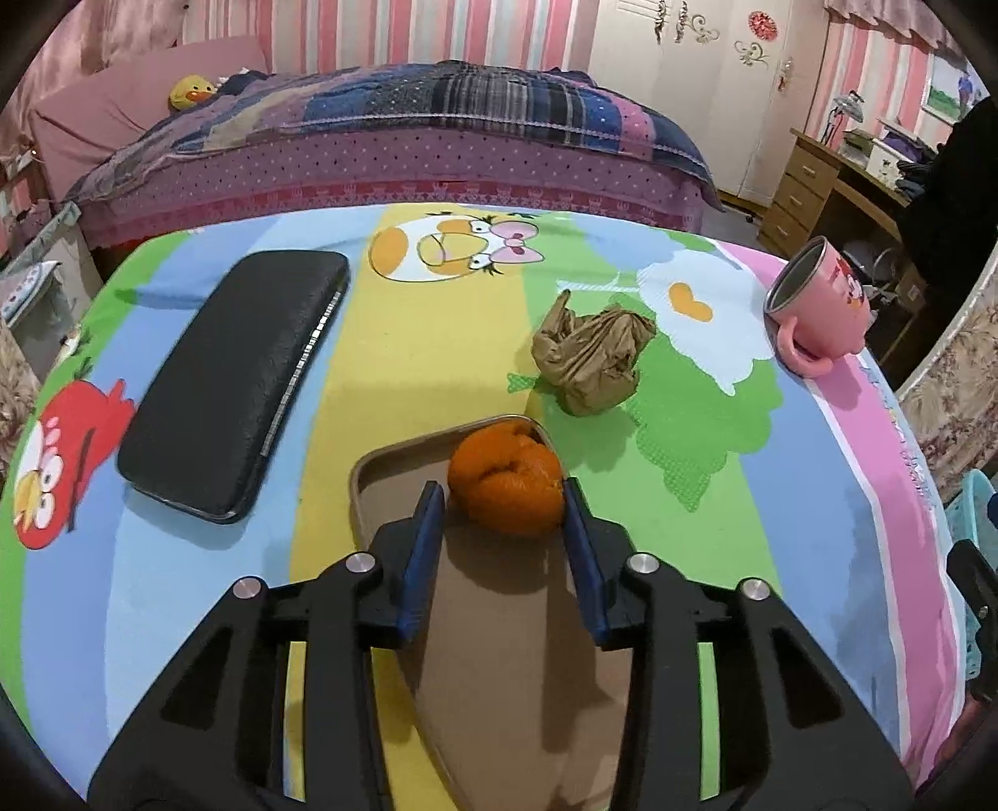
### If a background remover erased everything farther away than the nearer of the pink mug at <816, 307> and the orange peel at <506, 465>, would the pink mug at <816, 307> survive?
no

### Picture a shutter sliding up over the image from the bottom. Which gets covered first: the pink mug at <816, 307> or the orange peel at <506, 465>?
the orange peel

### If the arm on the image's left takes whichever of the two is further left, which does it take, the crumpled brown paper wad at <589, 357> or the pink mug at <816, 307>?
the crumpled brown paper wad

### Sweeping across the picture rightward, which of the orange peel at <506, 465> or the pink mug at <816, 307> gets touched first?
the orange peel

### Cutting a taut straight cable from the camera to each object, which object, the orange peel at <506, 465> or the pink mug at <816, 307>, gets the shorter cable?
the orange peel

